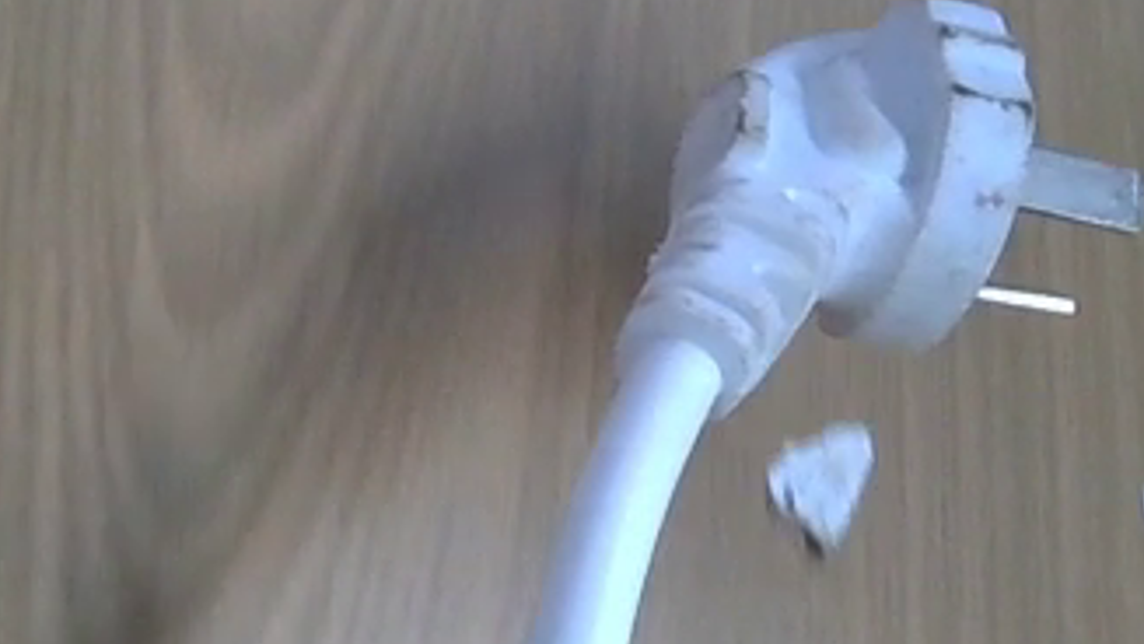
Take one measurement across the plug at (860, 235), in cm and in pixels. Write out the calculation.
Physical size ≈ 3.1 cm
Edges: (761, 57), (923, 347)
Apparent size = √((923 − 761)² + (347 − 57)²) = 332 px
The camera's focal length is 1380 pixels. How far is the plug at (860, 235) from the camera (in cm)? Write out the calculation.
Depth = focal length × physical size ÷ apparent size = 1380 × 3.1 ÷ 332 = 12.9 cm
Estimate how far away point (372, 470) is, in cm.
14.3
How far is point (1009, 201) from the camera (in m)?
0.12
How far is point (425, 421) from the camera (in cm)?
14.7
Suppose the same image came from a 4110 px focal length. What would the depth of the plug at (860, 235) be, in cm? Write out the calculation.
Depth = focal length × physical size ÷ apparent size = 4110 × 3.1 ÷ 332 = 38.4 cm
